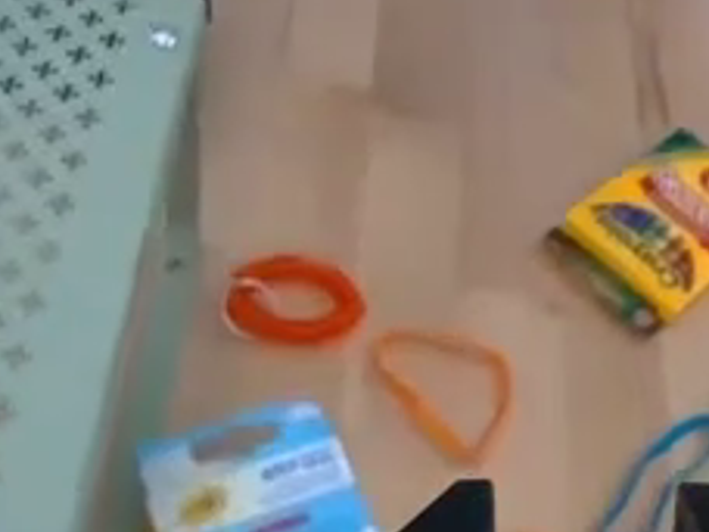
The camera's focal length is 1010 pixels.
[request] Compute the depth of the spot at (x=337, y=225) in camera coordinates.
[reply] The spot at (x=337, y=225) sits about 0.465m away.
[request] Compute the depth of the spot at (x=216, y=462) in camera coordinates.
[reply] The spot at (x=216, y=462) sits about 0.363m away.
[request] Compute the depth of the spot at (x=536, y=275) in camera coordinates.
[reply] The spot at (x=536, y=275) sits about 0.458m away.
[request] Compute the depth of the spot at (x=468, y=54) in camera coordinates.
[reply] The spot at (x=468, y=54) sits about 0.536m away.
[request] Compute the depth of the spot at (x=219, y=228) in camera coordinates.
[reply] The spot at (x=219, y=228) sits about 0.458m away.
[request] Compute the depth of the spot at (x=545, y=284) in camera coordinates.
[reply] The spot at (x=545, y=284) sits about 0.455m away.
